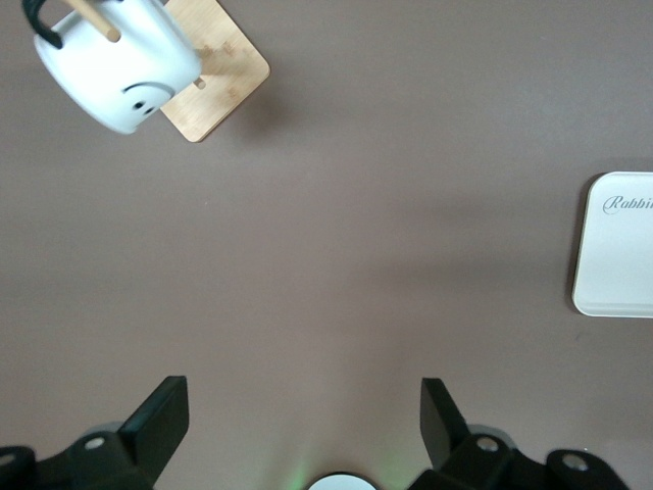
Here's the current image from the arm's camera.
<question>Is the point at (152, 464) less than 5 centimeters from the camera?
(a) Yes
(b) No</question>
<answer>b</answer>
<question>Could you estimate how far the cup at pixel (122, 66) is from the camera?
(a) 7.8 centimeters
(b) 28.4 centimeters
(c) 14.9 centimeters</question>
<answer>b</answer>
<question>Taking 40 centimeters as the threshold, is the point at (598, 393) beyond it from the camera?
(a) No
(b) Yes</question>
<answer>b</answer>
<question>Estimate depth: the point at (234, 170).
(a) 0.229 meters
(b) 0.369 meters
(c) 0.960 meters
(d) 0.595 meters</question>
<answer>d</answer>
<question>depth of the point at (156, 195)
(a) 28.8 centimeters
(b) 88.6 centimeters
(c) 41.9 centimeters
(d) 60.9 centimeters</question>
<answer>d</answer>
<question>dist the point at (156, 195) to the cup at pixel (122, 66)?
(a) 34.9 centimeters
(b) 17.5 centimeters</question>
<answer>a</answer>
